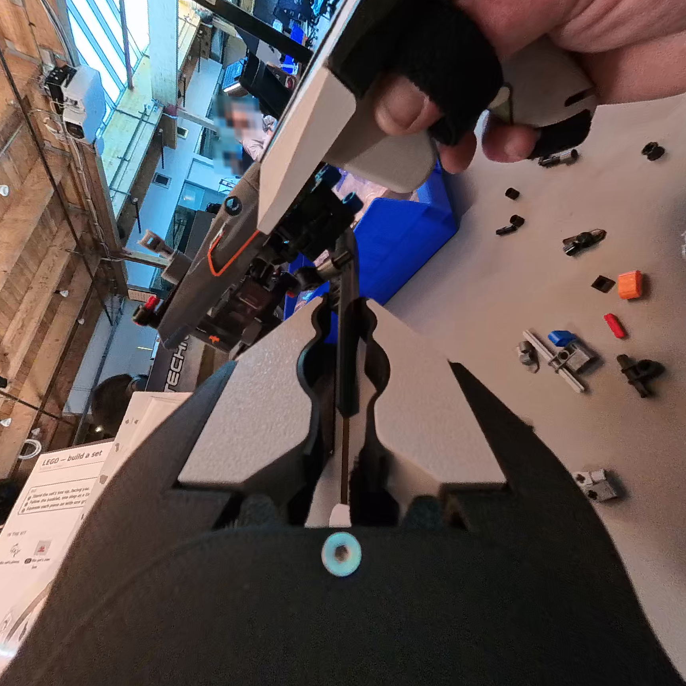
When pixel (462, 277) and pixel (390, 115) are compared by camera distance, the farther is pixel (462, 277).
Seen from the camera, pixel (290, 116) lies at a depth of 11.0 cm.
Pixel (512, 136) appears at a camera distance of 14.3 cm.
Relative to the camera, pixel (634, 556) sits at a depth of 15.9 cm.
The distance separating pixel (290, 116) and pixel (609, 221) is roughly 20.3 cm.
